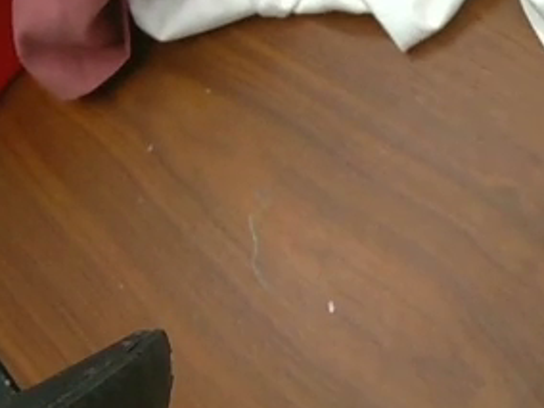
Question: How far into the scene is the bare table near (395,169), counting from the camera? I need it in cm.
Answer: ~35.3 cm.

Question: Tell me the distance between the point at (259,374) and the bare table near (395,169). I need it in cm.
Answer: ~11.8 cm.

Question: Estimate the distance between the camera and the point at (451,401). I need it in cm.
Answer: ~31.1 cm.

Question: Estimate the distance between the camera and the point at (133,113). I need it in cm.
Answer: ~45.5 cm.

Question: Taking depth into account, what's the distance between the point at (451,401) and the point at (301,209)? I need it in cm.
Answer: ~12.1 cm.

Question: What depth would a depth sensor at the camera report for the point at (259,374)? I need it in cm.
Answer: ~36.6 cm.

